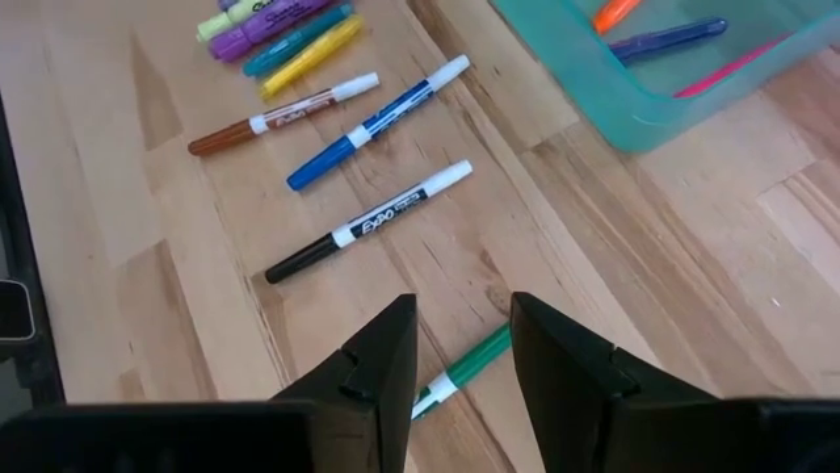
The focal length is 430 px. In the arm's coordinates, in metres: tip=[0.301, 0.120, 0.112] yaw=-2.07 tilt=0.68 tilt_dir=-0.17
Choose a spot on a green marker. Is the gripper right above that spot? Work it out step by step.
Green marker: pixel (469, 364)
Going straight down, the gripper lands at: (507, 335)
Error right in the image ≈ -0.019 m
Error up in the image ≈ -0.015 m
Image right, in the arm's axes = (cos(yaw), sin(yaw)) = (cos(-2.07), sin(-2.07)) = (-0.479, -0.878)
Image up, in the arm's axes = (-sin(yaw), cos(yaw)) = (0.878, -0.479)
Move = error right · image right + error up · image up = -0.019 · (-0.479, -0.878) + (-0.015) · (0.878, -0.479) = (-0.004, 0.024) m
Target = tip + move = (0.301, 0.120) + (-0.004, 0.024) = (0.297, 0.144) m
Distance to move = √((-0.004)² + 0.024²) = 0.024 m
Lined up (within 0.02 m)? 0.024 ≥ 0.02, so no
